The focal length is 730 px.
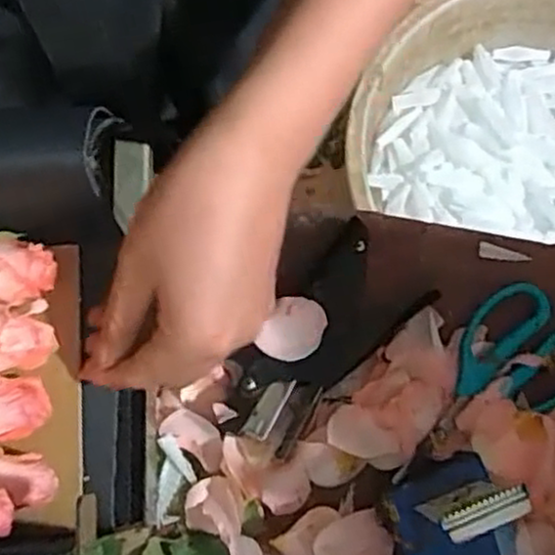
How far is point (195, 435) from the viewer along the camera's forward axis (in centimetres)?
44.8

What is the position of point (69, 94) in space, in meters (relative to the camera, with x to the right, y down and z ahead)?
(-0.104, -0.092, 0.365)

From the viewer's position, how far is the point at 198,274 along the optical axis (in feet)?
0.981

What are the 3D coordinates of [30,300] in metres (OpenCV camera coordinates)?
(-0.116, 0.011, 0.344)

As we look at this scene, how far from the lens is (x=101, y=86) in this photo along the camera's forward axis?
14.75 inches

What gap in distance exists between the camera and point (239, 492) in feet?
1.431

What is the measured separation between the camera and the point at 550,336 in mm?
466

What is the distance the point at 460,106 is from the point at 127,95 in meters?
0.842

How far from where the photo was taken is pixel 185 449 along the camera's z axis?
1.466 feet

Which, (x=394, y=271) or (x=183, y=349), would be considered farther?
(x=394, y=271)

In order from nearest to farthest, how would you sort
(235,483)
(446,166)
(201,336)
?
(201,336) → (235,483) → (446,166)

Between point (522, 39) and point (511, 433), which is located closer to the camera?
point (511, 433)

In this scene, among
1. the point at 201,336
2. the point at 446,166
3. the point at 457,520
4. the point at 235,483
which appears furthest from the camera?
the point at 446,166

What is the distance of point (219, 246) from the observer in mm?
299

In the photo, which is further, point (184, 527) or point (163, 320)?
point (184, 527)

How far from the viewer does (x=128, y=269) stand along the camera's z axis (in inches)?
12.38

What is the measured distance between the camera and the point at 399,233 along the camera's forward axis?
492 mm

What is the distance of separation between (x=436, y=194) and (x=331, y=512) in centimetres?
74.1

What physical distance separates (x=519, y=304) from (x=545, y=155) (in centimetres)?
74.8

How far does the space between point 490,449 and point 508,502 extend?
0.112 m

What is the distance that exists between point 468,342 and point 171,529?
217mm

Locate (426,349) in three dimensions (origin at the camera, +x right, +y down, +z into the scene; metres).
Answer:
(0.094, 0.045, 0.460)

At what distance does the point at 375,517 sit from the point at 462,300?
0.148 meters
